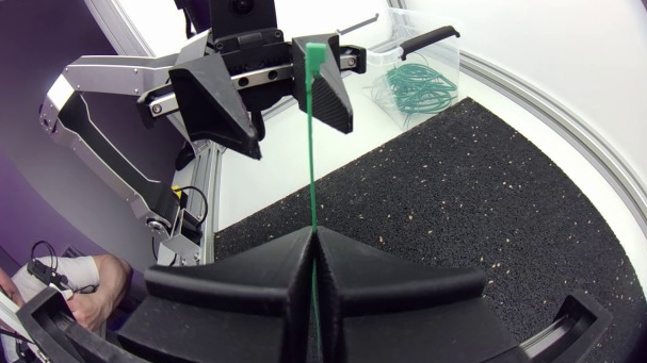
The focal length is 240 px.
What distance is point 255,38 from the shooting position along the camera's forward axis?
13.1cm

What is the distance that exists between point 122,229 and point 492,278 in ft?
5.349

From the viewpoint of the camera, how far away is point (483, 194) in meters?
0.285

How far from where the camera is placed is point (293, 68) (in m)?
0.144

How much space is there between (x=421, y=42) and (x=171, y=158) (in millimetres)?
1853

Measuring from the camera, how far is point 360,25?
0.492 meters

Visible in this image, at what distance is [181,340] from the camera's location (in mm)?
29

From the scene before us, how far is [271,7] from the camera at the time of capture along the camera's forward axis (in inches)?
5.22

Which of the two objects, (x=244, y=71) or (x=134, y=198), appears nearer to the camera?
(x=244, y=71)

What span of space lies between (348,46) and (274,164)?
0.403 metres

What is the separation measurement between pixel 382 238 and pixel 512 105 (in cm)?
37.4

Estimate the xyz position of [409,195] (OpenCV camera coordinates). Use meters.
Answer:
(0.126, 0.021, 0.338)

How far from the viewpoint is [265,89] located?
0.154 metres

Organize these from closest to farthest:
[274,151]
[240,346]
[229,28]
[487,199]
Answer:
[240,346]
[229,28]
[487,199]
[274,151]

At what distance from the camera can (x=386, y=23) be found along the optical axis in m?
0.628

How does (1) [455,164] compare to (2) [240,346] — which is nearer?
(2) [240,346]

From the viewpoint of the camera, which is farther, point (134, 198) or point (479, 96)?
point (479, 96)

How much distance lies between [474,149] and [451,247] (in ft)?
0.557

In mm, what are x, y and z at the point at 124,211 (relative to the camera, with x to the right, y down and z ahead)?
(-1218, 205, 1111)

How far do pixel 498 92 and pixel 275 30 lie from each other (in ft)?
1.608

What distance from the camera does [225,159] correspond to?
2.153ft

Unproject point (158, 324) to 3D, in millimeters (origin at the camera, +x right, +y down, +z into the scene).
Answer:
(-29, 26, 30)

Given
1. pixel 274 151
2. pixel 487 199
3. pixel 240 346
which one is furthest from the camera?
pixel 274 151
